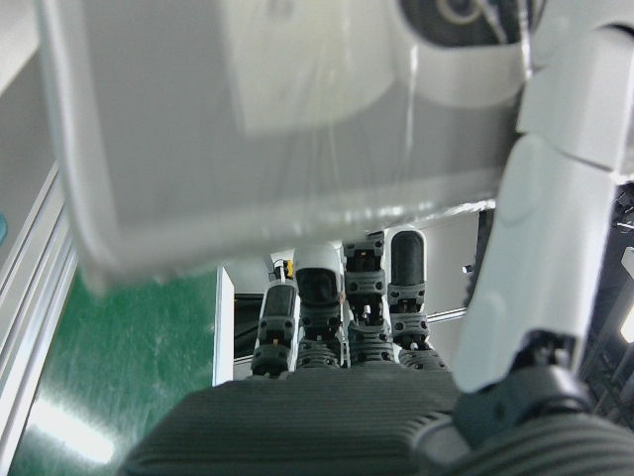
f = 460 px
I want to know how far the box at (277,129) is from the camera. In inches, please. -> Its depth is about 3.7 in.
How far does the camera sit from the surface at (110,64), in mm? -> Around 90 mm.
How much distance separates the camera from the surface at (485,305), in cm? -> Looks like 8.4 cm.
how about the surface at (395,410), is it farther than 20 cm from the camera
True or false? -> False.
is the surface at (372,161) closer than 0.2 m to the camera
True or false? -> True.
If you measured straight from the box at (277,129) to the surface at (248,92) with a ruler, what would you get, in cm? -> Just about 0.9 cm.
